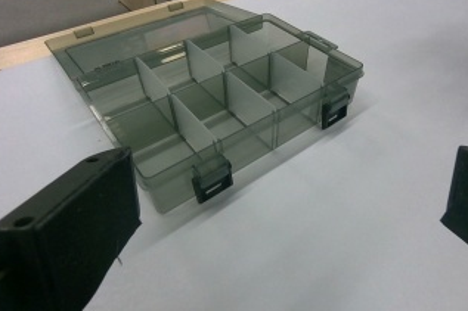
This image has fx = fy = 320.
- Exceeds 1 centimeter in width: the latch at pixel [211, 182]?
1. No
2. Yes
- 2.
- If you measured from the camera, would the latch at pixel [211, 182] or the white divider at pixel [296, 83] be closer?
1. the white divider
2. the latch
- 2.
